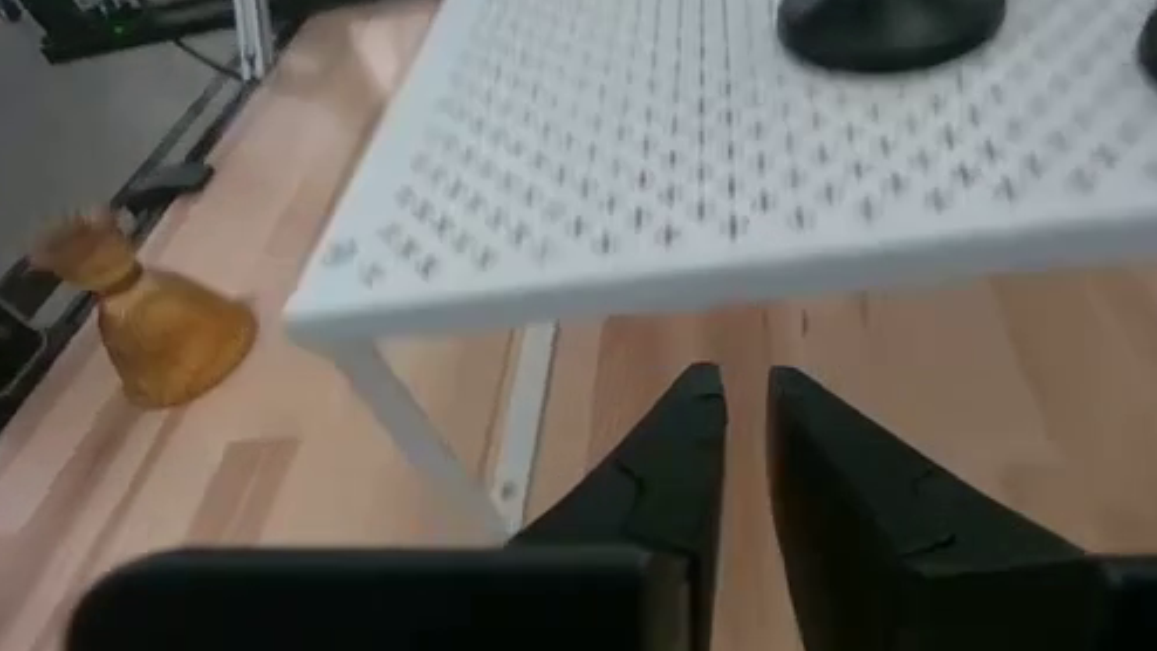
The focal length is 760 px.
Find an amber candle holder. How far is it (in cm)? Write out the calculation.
Location: (174, 329)
Opposite edges: (91, 214), (212, 386)
Span in the image = sqrt((212 - 91)^2 + (386 - 214)^2) = 210 px
Actual span ≈ 9.6 cm
Depth = focal length * actual span / span in the image = 760 * 9.6 / 210 = 34.7 cm
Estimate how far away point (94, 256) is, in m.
0.341
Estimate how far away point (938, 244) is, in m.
0.169
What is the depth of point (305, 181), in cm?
49.5
